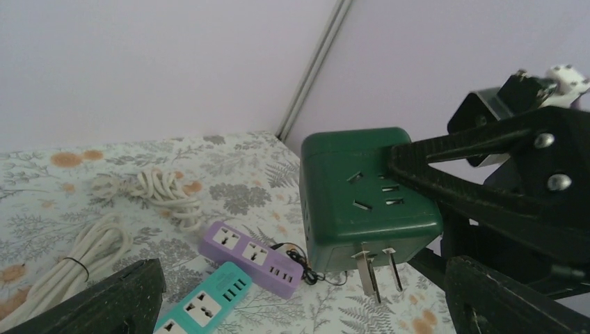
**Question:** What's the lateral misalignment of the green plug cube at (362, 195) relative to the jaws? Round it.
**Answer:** 3 centimetres to the right

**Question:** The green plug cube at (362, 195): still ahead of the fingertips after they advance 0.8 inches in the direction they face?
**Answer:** yes

